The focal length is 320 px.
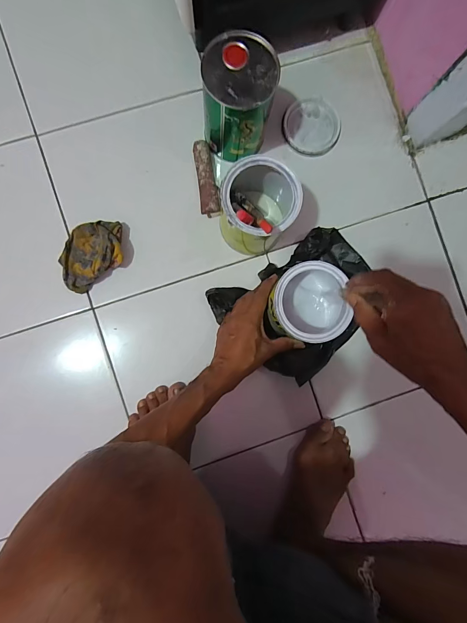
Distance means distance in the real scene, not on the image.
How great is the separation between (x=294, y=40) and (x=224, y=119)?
0.813 feet

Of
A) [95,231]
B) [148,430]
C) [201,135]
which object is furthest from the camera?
[201,135]

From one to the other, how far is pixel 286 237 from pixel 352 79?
0.984ft

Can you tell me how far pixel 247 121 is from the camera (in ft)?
1.428

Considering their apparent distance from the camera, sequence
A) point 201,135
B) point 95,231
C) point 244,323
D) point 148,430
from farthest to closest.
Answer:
1. point 201,135
2. point 95,231
3. point 244,323
4. point 148,430

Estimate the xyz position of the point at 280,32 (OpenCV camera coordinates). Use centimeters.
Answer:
(7.7, -45.6, 52.5)

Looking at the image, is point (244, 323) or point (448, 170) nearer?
point (244, 323)

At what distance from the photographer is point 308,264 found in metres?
0.416

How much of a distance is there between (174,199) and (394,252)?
397 millimetres

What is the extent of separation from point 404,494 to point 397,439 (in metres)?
0.083

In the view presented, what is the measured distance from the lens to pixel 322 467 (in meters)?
0.496

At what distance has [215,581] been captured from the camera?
0.112 metres

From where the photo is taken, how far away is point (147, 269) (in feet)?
1.937

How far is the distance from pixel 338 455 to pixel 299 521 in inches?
4.49

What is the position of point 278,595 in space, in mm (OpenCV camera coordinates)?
(45, 283, 321)

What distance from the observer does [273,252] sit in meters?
0.544

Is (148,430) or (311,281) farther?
(311,281)

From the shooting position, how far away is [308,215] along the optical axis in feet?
1.784

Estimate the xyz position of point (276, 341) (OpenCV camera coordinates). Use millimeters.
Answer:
(63, 43, 467)

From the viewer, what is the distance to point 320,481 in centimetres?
49.0

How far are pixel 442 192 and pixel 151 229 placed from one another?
515mm

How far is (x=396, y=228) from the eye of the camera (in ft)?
1.803

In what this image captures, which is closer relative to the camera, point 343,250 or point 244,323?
point 244,323
